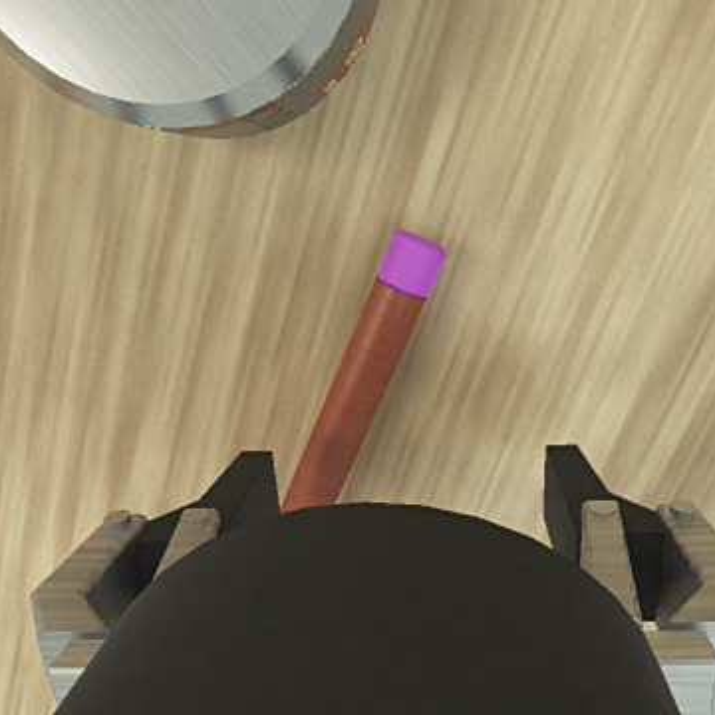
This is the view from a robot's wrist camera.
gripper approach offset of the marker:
17 mm
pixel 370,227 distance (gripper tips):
69 mm
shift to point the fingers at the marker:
12 mm left; 24 mm up
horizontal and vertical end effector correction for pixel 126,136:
74 mm left; 82 mm up
